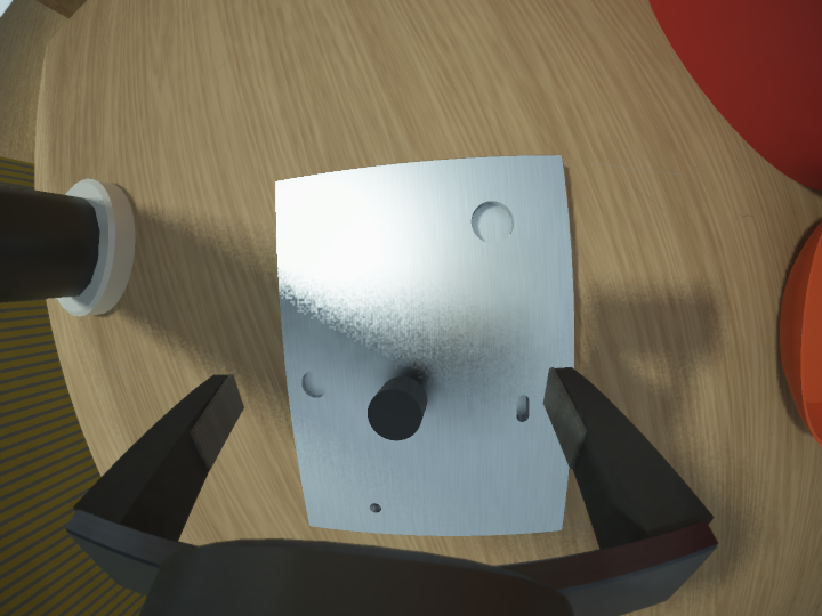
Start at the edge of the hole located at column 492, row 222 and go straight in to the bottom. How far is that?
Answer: 0.7 centimeters
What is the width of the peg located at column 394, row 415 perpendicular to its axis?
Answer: 2.1 centimeters
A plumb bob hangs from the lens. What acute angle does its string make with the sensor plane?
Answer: 81°
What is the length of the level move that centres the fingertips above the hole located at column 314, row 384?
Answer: 4.8 centimeters
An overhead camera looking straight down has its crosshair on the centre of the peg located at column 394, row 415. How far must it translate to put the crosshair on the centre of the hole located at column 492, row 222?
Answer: 8.2 centimeters
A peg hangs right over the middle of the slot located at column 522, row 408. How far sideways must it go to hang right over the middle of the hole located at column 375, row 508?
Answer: 8.3 centimeters
